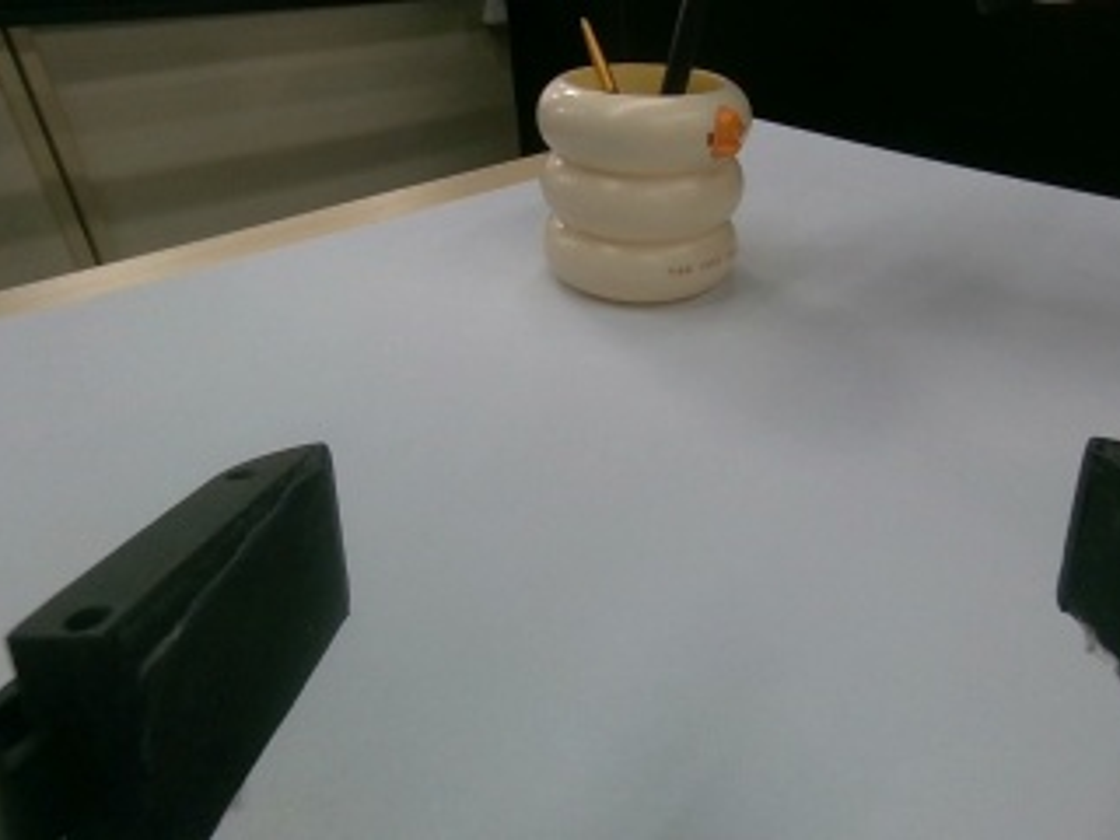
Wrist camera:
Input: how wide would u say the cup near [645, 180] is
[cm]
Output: 9.6 centimeters
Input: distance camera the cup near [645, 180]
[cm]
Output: 34.6 centimeters
